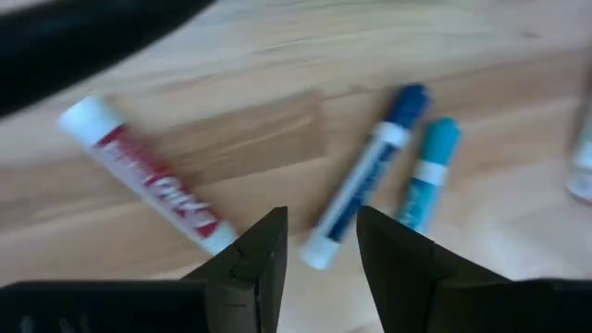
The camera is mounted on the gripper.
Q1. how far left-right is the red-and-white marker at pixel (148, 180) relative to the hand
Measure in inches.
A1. Something like 3 inches to the left.

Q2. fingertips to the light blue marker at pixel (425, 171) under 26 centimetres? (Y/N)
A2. Y

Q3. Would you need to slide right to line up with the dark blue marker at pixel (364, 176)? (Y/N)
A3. Y

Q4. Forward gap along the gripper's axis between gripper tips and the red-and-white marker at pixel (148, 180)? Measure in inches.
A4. 1 inch forward.

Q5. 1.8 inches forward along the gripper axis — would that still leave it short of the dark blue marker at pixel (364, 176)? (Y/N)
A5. Y

